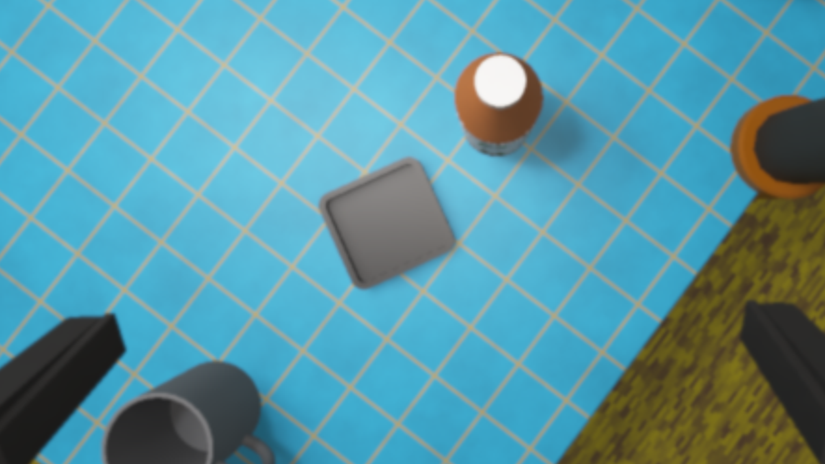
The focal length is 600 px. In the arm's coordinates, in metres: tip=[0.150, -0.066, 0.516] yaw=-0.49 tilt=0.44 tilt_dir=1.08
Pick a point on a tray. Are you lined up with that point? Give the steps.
Tray: pixel (386, 222)
Going straight down, the gripper lands at: (477, 232)
Error right in the image ≈ -0.079 m
Error up in the image ≈ 0.011 m
Image right, in the arm's axes = (cos(yaw), sin(yaw)) = (cos(-0.49), sin(-0.49)) = (0.882, -0.471)
Image up, in the arm's axes = (-sin(yaw), cos(yaw)) = (0.471, 0.882)
Move = error right × image right + error up × image up = -0.079 × (0.882, -0.471) + 0.011 × (0.471, 0.882) = (-0.064, 0.047) m
Target = tip + move = (0.150, -0.066) + (-0.064, 0.047) = (0.086, -0.019) m
Distance to move = √((-0.064)² + 0.047²) = 0.079 m
Lined up (within 0.02 m)? 0.079 ≥ 0.02, so no
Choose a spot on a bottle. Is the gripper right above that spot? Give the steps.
Bottle: pixel (498, 92)
Going straight down, the gripper lands at: (477, 232)
Error right in the image ≈ 0.018 m
Error up in the image ≈ 0.091 m
Image right, in the arm's axes = (cos(yaw), sin(yaw)) = (cos(-0.49), sin(-0.49)) = (0.882, -0.471)
Image up, in the arm's axes = (-sin(yaw), cos(yaw)) = (0.471, 0.882)
Move = error right × image right + error up × image up = 0.018 × (0.882, -0.471) + 0.091 × (0.471, 0.882) = (0.059, 0.072) m
Target = tip + move = (0.150, -0.066) + (0.059, 0.072) = (0.209, 0.006) m
Distance to move = √(0.059² + 0.072²) = 0.093 m
Lined up (within 0.02 m)? 0.093 ≥ 0.02, so no
